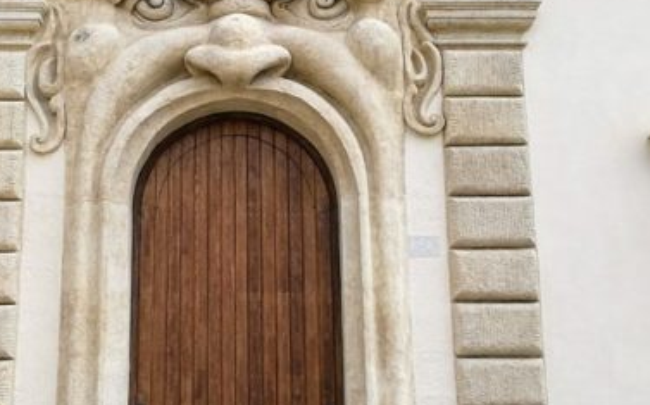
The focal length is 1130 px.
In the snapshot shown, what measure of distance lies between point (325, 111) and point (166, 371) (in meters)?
2.49

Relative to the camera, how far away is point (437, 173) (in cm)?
937

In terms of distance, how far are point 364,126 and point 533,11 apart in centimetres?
176

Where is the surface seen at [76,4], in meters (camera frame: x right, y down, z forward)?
(-2.11, -1.68, 9.57)

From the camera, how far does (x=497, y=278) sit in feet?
29.8

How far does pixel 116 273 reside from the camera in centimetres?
896

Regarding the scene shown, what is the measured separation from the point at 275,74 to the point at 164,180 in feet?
4.23

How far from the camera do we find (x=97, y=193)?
9106 millimetres

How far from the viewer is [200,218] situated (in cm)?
945

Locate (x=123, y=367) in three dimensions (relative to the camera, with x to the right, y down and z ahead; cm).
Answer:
(-159, 131, 882)

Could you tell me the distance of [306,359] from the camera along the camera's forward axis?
30.0ft

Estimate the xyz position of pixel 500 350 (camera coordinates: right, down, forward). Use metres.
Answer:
(1.38, 1.17, 8.91)

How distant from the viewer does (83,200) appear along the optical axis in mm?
9043

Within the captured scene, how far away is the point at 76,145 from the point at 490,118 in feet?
11.2

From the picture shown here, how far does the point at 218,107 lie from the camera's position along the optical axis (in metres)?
9.57

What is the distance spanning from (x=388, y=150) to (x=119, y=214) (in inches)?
88.7

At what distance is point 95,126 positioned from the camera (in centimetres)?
919

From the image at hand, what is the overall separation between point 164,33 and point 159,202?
141 cm
